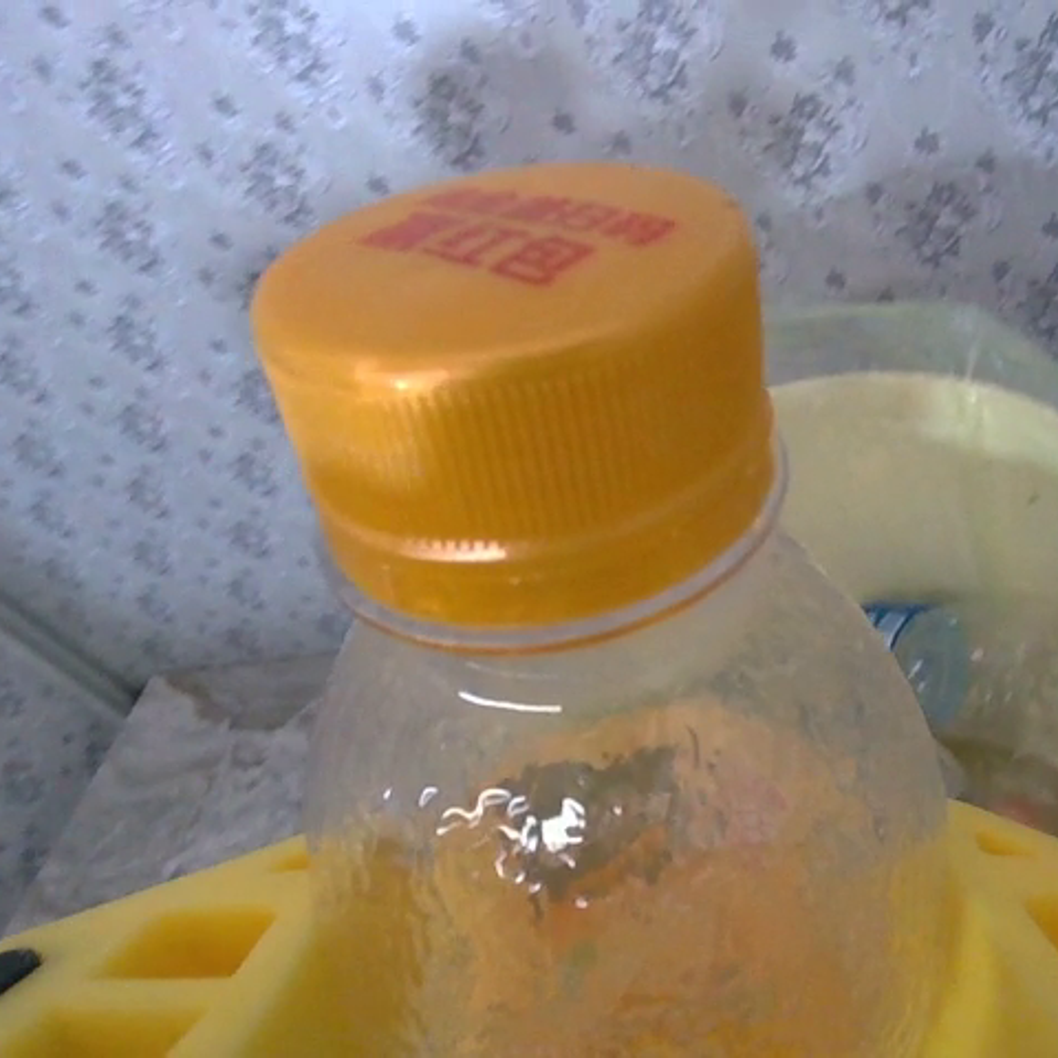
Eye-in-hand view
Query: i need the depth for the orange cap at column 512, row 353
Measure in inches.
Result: 2.1
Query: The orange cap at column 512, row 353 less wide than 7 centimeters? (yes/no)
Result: Yes
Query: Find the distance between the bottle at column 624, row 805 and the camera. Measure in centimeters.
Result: 6.7
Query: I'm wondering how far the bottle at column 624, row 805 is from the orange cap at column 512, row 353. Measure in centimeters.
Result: 3.6
